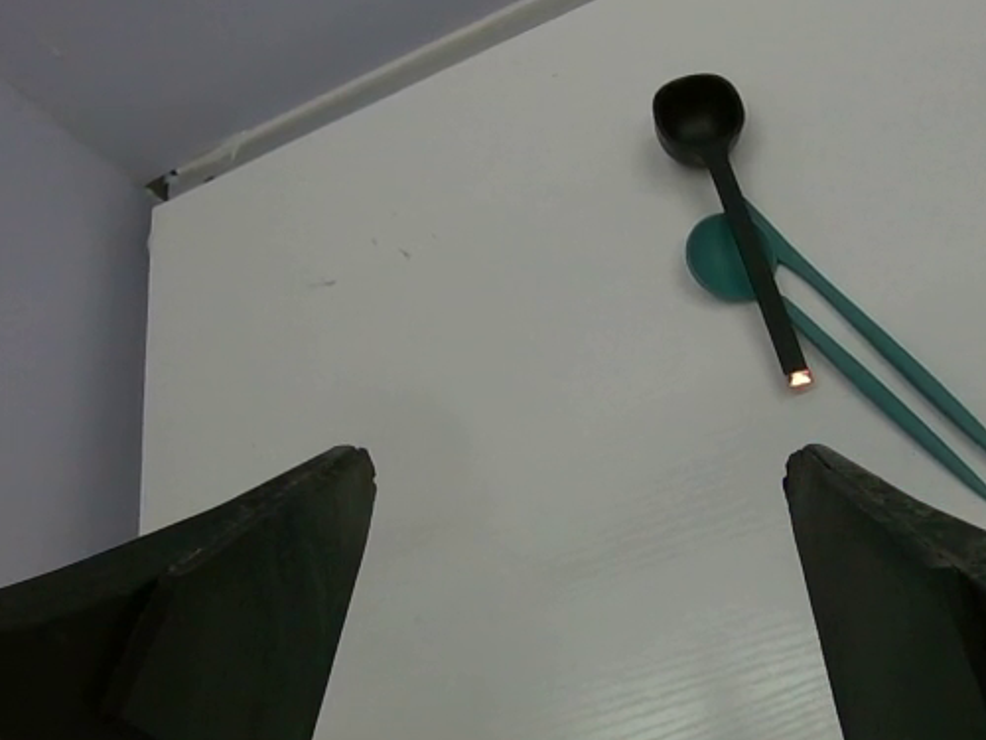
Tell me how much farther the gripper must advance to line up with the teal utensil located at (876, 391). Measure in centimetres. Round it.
About 12cm along the axis.

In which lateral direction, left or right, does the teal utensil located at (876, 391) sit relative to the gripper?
The answer is right.

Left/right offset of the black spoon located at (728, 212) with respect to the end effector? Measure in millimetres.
66mm right to line up with the black spoon located at (728, 212).

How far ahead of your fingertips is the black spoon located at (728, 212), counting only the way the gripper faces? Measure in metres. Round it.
Looks like 0.21m.

